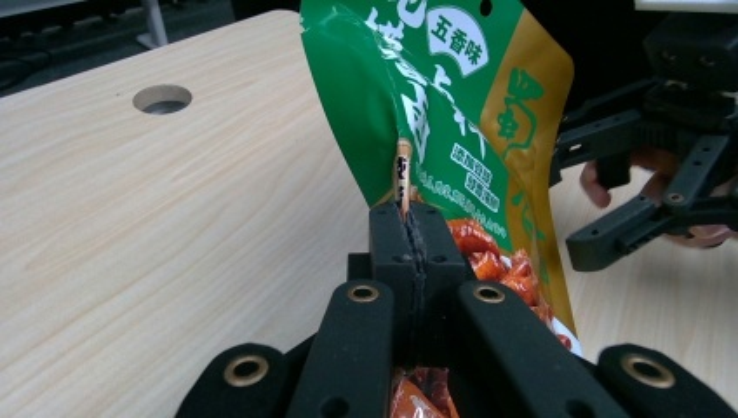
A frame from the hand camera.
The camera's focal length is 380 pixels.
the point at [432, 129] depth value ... 120 millimetres.
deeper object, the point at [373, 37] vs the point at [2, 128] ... The point at [2, 128].
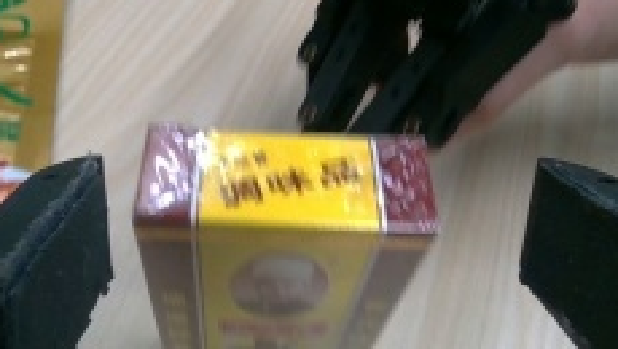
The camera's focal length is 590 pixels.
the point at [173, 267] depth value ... 122 millimetres.
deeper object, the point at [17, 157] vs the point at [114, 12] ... The point at [114, 12].
